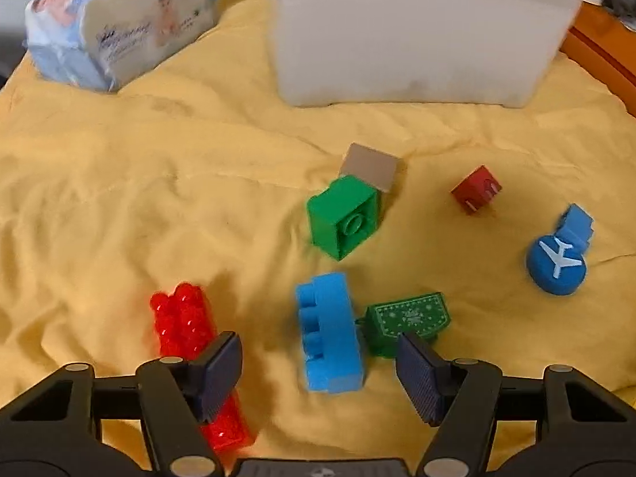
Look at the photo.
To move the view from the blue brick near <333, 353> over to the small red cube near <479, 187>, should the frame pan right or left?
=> Right
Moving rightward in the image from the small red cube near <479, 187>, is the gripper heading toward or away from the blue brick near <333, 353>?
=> Away from
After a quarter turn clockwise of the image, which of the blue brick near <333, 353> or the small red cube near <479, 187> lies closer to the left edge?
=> The blue brick
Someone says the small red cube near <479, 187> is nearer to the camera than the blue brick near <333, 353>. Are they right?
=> No
